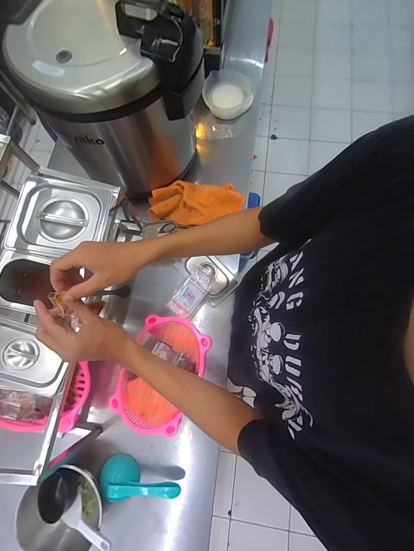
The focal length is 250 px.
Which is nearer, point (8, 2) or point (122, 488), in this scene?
point (122, 488)

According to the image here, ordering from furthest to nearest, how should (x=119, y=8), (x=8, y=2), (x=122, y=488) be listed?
(x=8, y=2) → (x=122, y=488) → (x=119, y=8)

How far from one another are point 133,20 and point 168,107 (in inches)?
6.17

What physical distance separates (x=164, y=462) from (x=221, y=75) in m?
1.206

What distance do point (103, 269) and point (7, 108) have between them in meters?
2.408

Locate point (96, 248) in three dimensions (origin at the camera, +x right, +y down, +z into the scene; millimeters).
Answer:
(-159, -39, 354)

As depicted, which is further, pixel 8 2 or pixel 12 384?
pixel 8 2

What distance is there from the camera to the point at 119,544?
0.588m

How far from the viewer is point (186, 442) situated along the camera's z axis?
0.640 metres

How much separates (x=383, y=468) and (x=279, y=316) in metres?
0.187

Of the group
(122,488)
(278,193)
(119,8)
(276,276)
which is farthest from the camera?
(278,193)

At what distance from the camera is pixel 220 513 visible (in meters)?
1.315

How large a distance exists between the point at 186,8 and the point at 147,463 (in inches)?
54.23

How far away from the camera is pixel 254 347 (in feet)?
1.428

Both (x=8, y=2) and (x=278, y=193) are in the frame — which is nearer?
(x=8, y=2)

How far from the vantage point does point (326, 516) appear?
0.751ft

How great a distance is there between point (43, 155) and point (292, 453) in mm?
2525

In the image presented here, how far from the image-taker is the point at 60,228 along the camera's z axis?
52.7 centimetres

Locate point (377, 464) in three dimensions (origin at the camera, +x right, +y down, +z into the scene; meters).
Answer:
(0.134, 0.150, 0.195)

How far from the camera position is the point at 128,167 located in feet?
2.334

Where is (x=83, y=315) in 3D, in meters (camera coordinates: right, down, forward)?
(-0.184, 0.060, 0.367)

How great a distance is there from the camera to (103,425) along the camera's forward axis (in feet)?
2.189

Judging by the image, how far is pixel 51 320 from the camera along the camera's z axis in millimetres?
342
